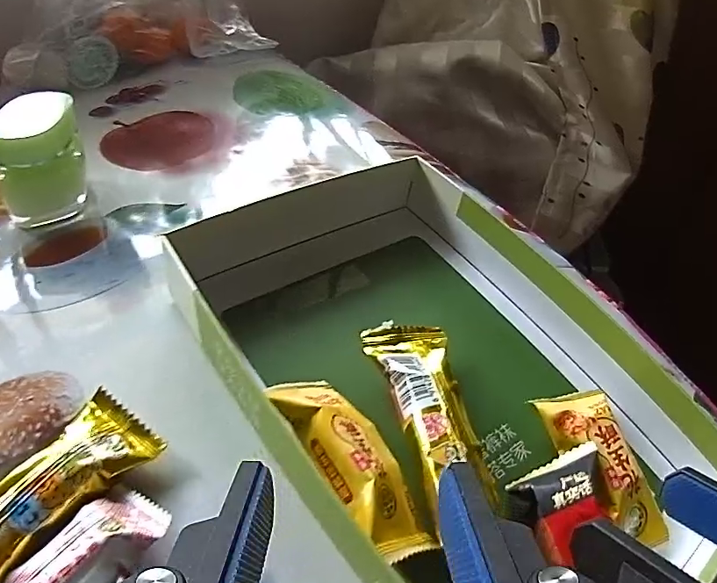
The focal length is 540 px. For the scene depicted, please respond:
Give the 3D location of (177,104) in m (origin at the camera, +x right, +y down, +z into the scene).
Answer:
(-0.138, -0.146, 0.385)

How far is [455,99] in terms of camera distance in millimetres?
587

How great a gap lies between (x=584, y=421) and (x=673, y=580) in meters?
0.099

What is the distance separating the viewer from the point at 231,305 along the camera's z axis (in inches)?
9.47

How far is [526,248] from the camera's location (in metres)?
0.248

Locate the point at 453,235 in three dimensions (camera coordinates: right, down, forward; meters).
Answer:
(0.051, -0.030, 0.287)

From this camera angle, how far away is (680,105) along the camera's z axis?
25.92 inches

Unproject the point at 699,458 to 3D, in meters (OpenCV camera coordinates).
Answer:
(0.150, 0.070, 0.194)

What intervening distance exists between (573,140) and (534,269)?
423mm

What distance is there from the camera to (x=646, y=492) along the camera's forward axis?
7.17 inches

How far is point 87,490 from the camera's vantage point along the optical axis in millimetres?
159

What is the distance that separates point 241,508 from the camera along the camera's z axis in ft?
0.313

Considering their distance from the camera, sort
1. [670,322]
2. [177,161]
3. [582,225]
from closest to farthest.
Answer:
1. [177,161]
2. [582,225]
3. [670,322]

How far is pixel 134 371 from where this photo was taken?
21.3cm

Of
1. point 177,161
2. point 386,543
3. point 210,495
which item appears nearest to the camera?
point 386,543

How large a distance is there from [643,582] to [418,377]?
114mm

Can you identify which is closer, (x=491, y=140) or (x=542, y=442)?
(x=542, y=442)

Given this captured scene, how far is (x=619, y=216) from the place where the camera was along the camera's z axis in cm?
78.6

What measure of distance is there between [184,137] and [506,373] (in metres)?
0.262

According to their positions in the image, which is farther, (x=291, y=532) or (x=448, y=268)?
(x=448, y=268)

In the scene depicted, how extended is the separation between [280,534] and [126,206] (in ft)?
0.680

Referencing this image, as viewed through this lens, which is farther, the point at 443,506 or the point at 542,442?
the point at 542,442

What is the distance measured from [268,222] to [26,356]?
130 millimetres
